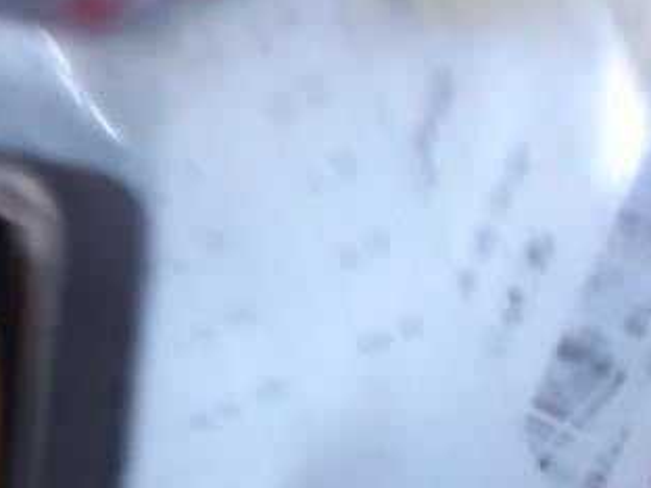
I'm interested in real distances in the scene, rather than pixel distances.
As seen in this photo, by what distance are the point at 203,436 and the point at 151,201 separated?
33 millimetres

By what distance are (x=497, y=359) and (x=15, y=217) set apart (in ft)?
0.213

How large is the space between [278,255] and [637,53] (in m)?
0.046

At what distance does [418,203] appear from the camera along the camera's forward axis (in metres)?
0.112

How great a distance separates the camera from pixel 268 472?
12.1 centimetres

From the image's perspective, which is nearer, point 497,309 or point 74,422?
point 497,309

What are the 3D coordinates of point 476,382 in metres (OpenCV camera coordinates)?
(0.017, 0.016, 0.108)

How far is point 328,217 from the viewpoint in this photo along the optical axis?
117 millimetres

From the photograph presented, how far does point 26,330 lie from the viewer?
122 millimetres

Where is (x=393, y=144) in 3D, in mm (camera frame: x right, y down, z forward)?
(8, -11, 113)

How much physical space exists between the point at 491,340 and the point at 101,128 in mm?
63

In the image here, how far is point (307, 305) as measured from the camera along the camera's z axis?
0.388 ft

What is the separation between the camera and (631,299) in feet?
0.330

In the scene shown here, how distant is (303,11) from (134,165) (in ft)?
0.105

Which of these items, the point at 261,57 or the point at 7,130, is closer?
the point at 261,57

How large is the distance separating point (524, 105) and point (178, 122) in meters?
0.046

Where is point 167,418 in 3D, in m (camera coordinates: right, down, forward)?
(-0.022, 0.024, 0.129)

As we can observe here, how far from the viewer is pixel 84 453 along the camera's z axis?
0.132 m

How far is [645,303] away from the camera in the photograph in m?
0.100

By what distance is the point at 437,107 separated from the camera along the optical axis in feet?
0.363
